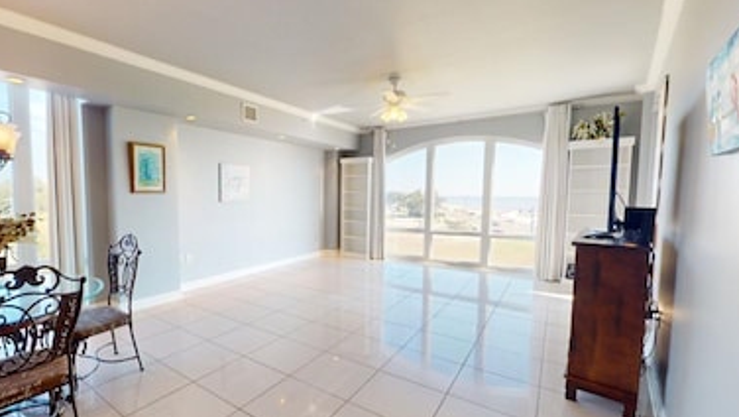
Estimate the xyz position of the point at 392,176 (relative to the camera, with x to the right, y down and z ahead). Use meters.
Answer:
(0.24, -0.59, 7.39)

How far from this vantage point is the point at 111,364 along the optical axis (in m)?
2.61

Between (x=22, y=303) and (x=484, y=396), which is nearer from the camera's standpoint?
(x=22, y=303)

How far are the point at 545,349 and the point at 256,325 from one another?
2.62 m

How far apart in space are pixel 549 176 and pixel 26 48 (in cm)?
621

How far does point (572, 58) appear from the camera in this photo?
13.6ft

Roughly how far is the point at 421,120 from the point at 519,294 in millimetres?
3153

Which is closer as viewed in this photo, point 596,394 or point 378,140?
point 596,394

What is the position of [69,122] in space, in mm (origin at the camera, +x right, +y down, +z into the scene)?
(-3150, -888, 3372)

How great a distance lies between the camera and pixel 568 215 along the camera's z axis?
5967 millimetres

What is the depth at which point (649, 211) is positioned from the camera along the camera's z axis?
3033 mm

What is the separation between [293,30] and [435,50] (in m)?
1.33

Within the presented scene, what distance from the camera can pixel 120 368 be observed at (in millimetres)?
2561

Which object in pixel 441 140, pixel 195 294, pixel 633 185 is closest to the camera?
pixel 195 294

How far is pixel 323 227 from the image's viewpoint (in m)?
7.64

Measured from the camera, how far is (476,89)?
5051mm

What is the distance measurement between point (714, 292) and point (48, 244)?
190 inches

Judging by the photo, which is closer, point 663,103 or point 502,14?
point 502,14

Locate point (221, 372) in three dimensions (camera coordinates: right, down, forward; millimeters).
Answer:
(-1169, 1253, 2653)

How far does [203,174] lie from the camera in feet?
16.2

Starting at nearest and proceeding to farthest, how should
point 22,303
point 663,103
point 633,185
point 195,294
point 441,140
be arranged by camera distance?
point 22,303 < point 663,103 < point 195,294 < point 633,185 < point 441,140

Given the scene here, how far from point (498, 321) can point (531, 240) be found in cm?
261

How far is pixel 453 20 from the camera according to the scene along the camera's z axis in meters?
3.08
